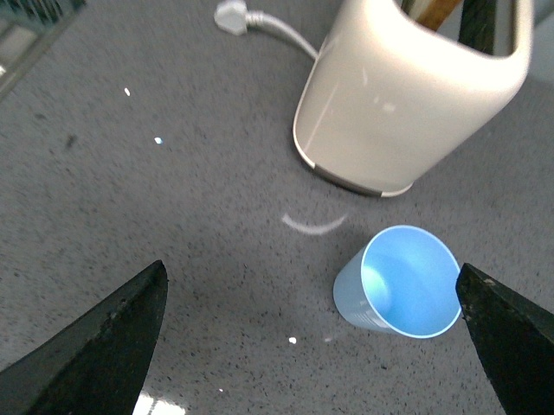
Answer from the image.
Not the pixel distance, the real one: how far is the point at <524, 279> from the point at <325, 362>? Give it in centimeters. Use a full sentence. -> The real-world distance between the point at <524, 279> and the point at <325, 362> is approximately 23.4 cm.
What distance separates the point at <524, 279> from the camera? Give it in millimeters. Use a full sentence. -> The camera is separated from the point at <524, 279> by 355 mm.
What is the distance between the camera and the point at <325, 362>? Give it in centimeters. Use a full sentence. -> The point at <325, 362> lies at roughly 28.3 cm from the camera.
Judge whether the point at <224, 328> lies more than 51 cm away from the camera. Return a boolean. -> false
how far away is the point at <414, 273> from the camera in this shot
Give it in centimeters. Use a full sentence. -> The point at <414, 273> is at a depth of 27.9 cm.
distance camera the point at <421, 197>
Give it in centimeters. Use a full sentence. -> Measured from the camera, the point at <421, 197> is 36.7 cm away.
